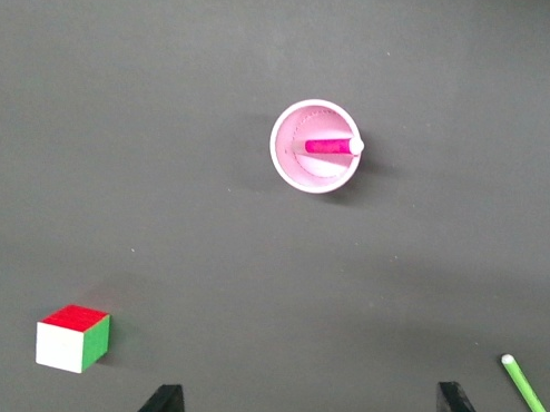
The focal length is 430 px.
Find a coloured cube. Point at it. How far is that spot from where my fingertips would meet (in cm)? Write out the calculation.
Where the fingertips would meet: pixel (312, 411), depth ≈ 16.4 cm
Coloured cube: pixel (74, 337), depth ≈ 54.3 cm
Forward = object depth − fingertip depth = 54.3 − 16.4 = 37.9 cm
Right of the fingertips ≈ -32.7 cm
Down from the fingertips ≈ 5.1 cm
Total distance = √(forward² + right² + down²) = √(37.9² + (-32.7)² + 5.1²) = 50.3 cm
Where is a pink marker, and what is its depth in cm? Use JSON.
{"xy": [333, 147], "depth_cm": 43.5}
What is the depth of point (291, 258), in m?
0.556
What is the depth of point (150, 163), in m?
0.538
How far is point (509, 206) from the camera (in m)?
0.518
